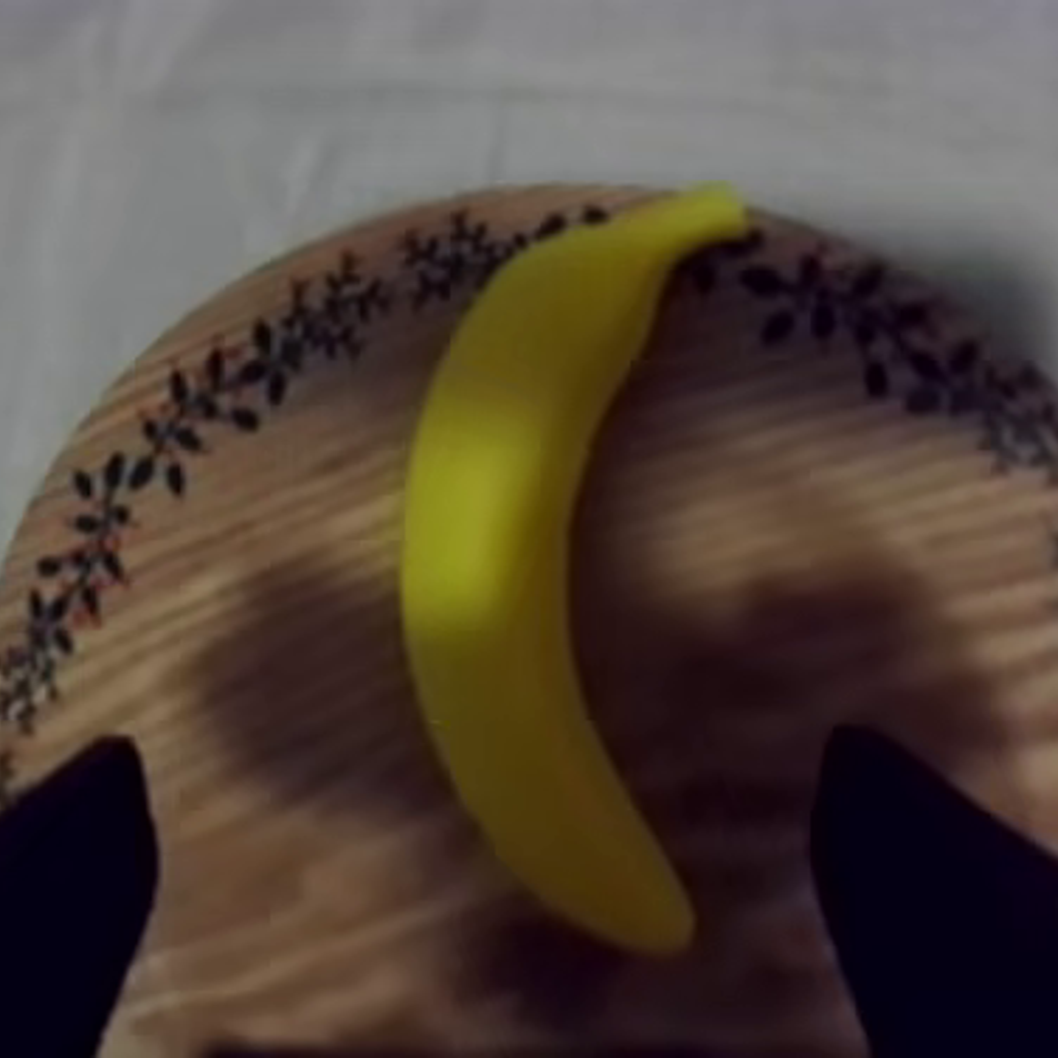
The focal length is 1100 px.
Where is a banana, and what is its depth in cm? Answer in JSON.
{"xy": [550, 336], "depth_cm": 20.0}
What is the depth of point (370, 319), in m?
0.236
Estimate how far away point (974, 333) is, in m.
0.204
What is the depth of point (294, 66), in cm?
25.2
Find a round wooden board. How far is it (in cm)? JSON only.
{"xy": [873, 552], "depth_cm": 21.2}
